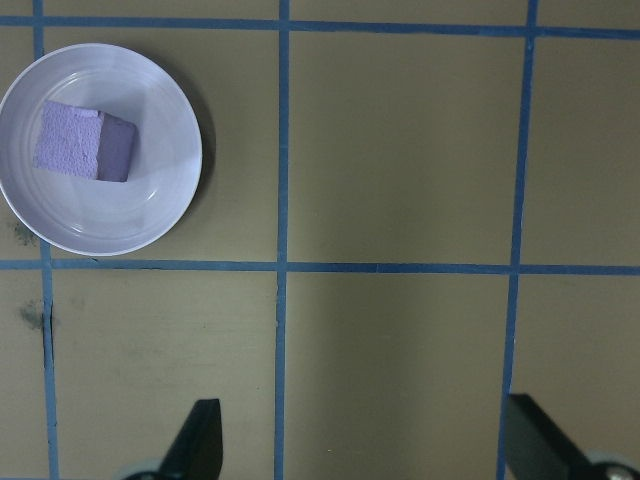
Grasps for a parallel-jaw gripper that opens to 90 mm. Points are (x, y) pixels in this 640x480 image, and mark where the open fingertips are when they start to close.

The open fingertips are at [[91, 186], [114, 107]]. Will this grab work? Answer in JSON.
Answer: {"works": true}

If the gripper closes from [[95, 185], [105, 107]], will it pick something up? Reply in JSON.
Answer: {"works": true}

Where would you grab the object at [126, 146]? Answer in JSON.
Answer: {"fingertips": [[49, 174], [116, 107]]}

